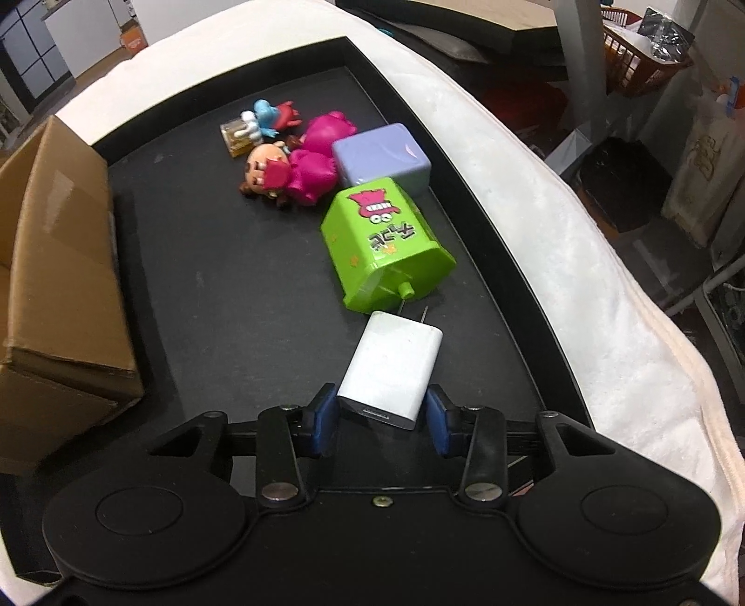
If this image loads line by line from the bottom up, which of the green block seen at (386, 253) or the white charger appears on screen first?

the white charger

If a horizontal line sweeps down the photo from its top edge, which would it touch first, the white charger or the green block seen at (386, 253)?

the green block

